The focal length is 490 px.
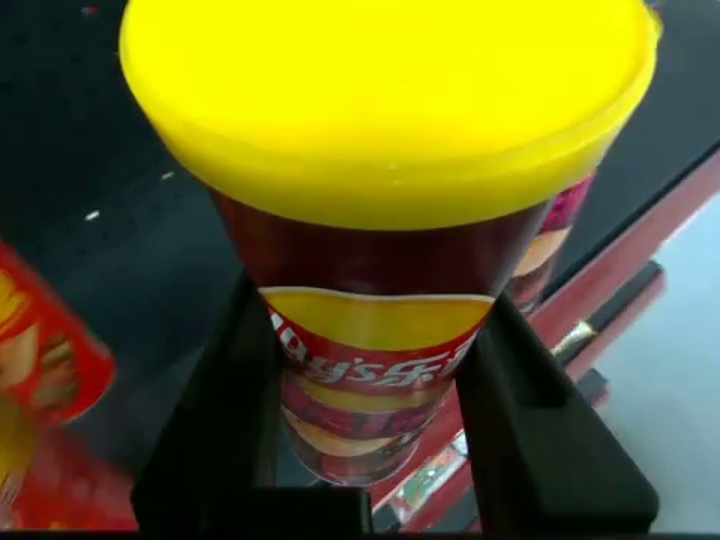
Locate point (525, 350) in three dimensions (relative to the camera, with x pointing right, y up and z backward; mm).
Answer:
(29, -14, -87)

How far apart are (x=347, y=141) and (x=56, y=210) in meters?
0.407

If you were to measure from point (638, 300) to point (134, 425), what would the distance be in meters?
0.847

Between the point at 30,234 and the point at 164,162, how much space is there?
12.1 centimetres

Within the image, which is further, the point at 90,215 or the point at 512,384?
the point at 90,215

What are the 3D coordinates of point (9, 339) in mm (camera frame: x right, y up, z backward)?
(-189, -38, -250)

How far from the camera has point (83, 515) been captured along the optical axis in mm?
177

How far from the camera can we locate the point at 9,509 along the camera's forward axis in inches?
5.52

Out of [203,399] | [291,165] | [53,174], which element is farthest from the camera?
[53,174]

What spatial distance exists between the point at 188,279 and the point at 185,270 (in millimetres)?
11

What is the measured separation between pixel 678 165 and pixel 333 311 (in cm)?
47.1

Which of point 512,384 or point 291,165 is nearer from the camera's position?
point 291,165

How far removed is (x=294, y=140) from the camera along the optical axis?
0.157 feet

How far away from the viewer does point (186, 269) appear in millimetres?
401

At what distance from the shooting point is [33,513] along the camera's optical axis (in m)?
0.151

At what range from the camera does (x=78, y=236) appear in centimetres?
39.5

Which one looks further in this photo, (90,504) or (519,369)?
(90,504)

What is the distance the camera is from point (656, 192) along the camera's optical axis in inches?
16.48

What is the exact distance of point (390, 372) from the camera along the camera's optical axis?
0.266ft

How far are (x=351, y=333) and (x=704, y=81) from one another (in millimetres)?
597

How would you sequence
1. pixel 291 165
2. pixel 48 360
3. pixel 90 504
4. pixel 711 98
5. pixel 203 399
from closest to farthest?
pixel 291 165
pixel 203 399
pixel 90 504
pixel 48 360
pixel 711 98

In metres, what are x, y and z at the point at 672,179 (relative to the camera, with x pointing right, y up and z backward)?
(0.260, 0.076, -0.427)

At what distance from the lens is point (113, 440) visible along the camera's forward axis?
0.310m
